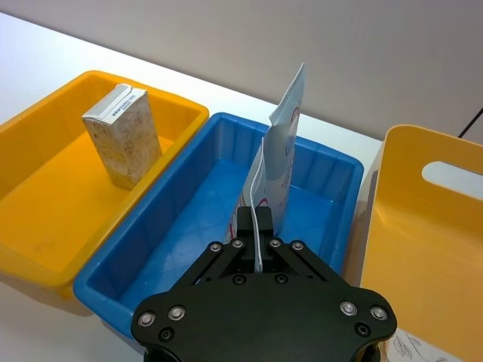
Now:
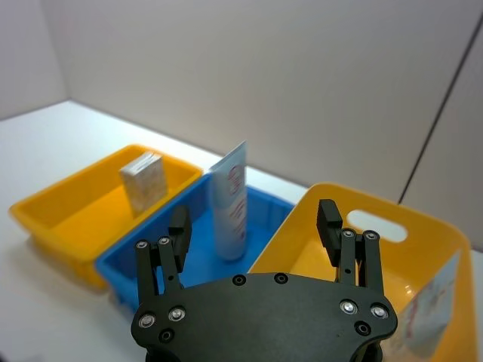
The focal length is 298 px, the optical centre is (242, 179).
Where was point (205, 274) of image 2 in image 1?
hidden
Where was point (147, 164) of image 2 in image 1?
[126, 105]
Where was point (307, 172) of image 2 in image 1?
[341, 104]
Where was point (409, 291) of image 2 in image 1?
out of view
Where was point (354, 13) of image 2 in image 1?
out of view
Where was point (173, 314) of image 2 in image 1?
on the gripper
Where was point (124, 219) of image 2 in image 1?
[98, 188]
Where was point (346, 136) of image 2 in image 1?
[416, 51]
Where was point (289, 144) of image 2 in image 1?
[322, 65]
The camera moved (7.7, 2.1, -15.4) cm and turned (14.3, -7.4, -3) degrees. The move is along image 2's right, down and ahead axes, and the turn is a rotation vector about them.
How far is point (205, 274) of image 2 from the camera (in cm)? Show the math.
Match in image 1: hidden, so can't triangulate
Depth by eye ≈ 42.9 cm
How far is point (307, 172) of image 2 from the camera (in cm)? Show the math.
Match in image 1: (341, 104)
Lens distortion: small
With the camera's turn undone = (341, 104) rotated by (-14.3, 7.4, 3) degrees = (384, 184)
Parallax in x = 384 - 307 = 77 px
Pixels from centre = 384 - 242 = 142 px
Depth = (focal length × move right - pixels from centre × move ahead) / parallax = (298 × 7.7 - 142 × (-15.4)) / 77 = (2294.6 - (-2186.8)) / 77 = 4481.4 / 77 = 58.2 cm
